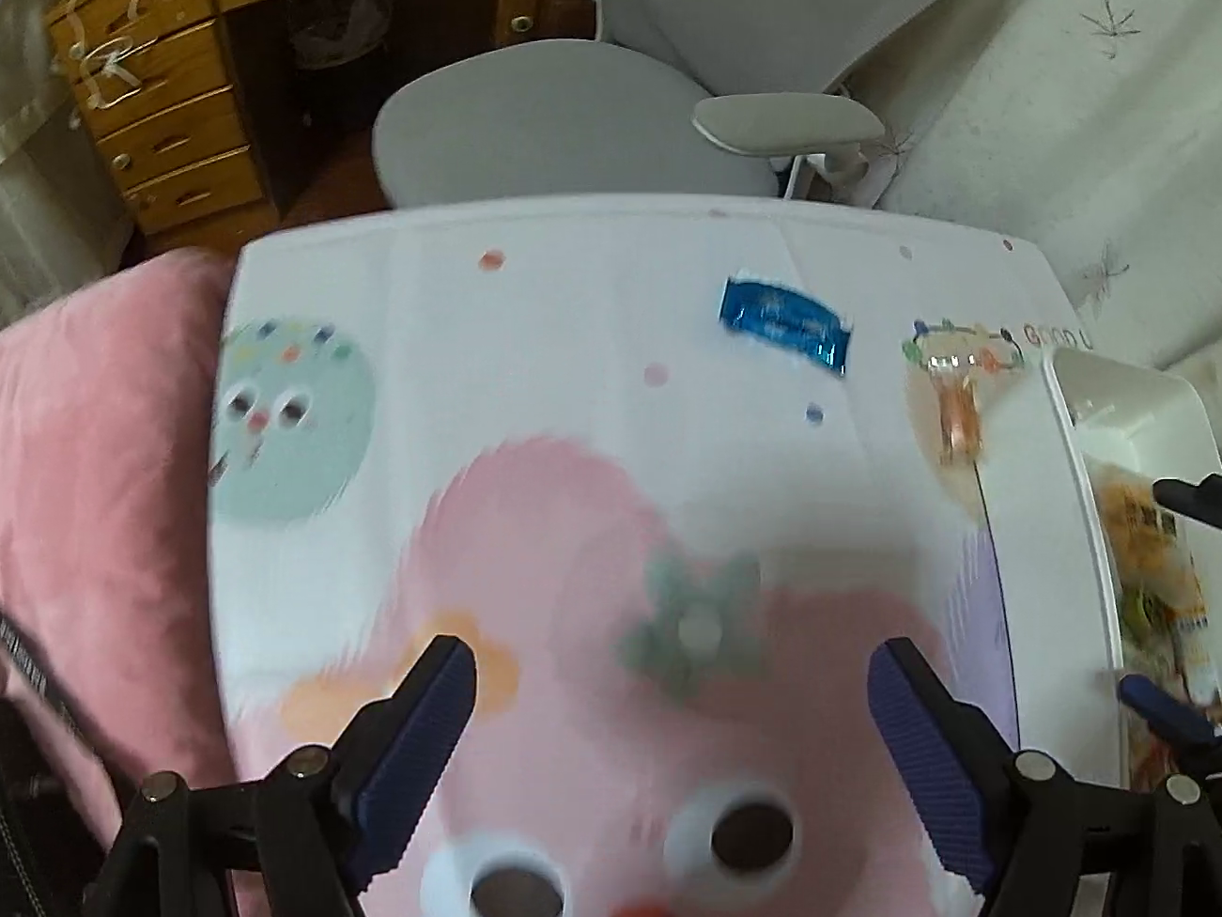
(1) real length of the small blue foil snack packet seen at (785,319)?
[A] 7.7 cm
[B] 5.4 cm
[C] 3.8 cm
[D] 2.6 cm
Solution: [A]
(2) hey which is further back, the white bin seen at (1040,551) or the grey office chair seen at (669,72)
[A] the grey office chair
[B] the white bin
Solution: [A]
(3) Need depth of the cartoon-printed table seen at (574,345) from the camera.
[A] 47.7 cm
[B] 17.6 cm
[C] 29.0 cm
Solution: [C]
